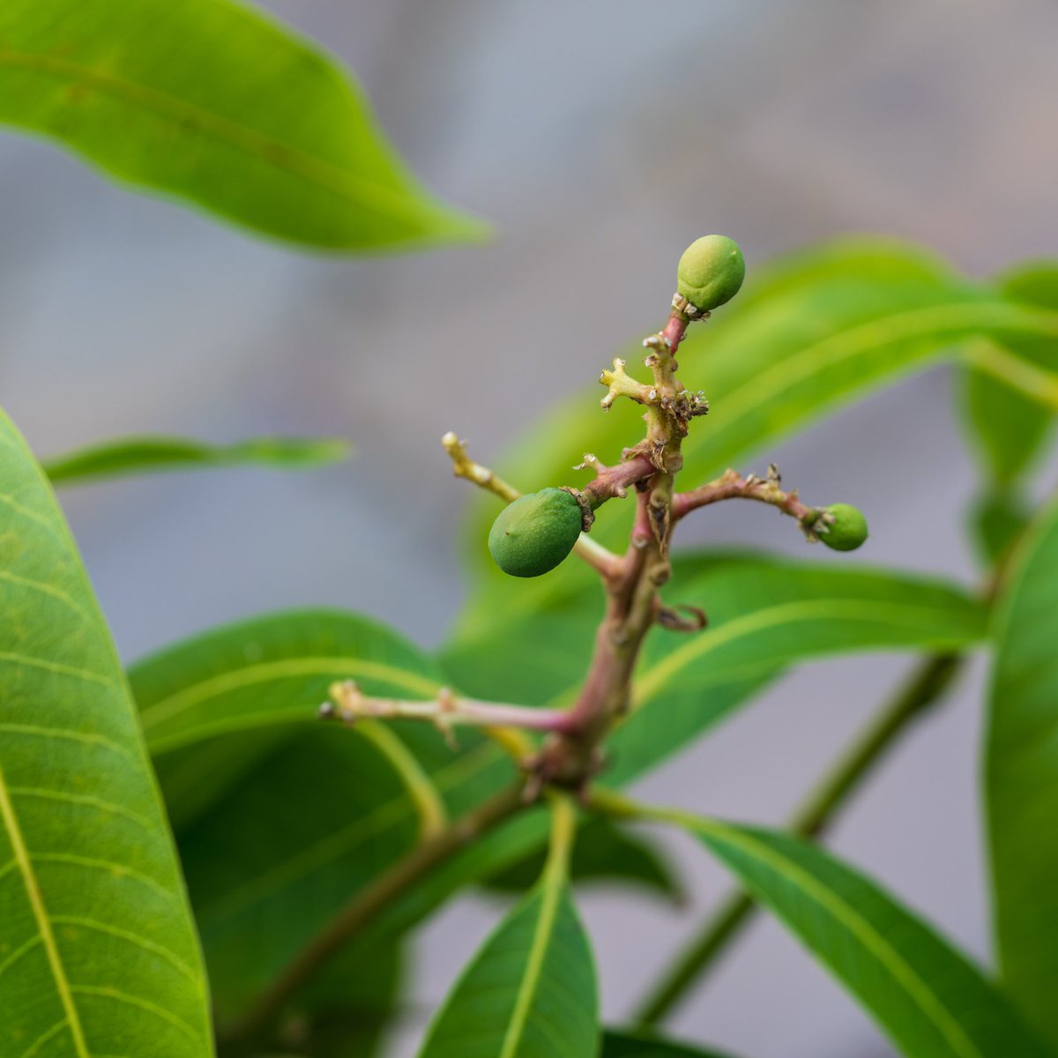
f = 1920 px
Need the mango tree branch at column 631, row 576's length. Round it. Tell me briefly.
Answer: 7 centimetres, roughly.
Tell which is farther away: the branch at column 805, row 825 or the mango tree branch at column 631, row 576. Tell me briefly.
Answer: the branch
How far does the small green fruit at column 535, row 532 lie from the point of view of this shot? Round it. Tell me briefly.
Answer: 24 centimetres or so.
